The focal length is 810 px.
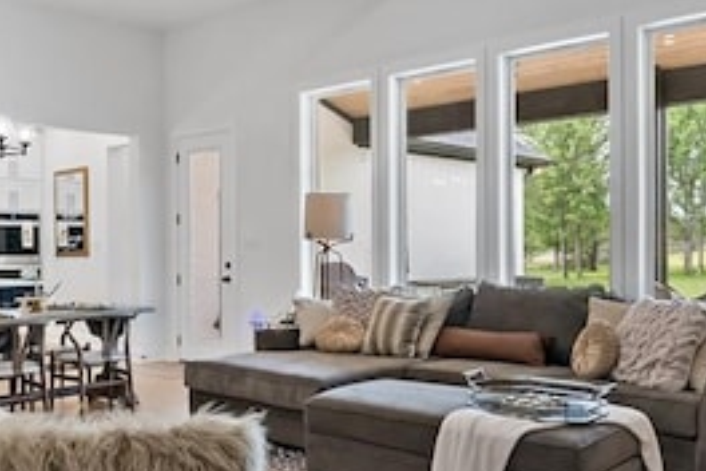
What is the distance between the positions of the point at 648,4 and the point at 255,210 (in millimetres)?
3823

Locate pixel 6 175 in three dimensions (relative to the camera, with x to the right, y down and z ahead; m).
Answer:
(-4.21, -0.73, 9.94)

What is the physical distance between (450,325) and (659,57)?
2120mm

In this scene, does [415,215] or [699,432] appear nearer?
[699,432]

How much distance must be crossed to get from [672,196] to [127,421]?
4.25 meters

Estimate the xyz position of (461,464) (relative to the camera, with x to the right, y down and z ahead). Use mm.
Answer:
(427, 898, 3142)

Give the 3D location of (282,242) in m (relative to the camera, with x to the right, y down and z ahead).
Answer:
(-0.61, 0.06, 7.07)

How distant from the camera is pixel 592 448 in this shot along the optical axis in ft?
9.68

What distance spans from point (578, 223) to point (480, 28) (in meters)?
1.57

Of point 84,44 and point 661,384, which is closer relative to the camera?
point 661,384

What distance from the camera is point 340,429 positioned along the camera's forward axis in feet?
12.1

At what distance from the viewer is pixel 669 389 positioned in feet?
12.2

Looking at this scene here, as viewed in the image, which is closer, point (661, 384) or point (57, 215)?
point (661, 384)

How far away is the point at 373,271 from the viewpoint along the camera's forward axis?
6.37m

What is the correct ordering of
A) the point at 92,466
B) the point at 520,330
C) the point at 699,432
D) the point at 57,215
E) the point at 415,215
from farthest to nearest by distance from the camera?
the point at 57,215 → the point at 415,215 → the point at 520,330 → the point at 699,432 → the point at 92,466

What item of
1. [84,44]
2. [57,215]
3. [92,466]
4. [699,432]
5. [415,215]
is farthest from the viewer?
[57,215]

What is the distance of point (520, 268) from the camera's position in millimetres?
5620

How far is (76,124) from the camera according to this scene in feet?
25.3

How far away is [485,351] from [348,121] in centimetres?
296

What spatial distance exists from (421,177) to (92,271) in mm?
4995

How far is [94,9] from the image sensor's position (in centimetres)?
754

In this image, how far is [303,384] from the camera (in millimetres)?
4380

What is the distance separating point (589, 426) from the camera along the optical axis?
308 centimetres
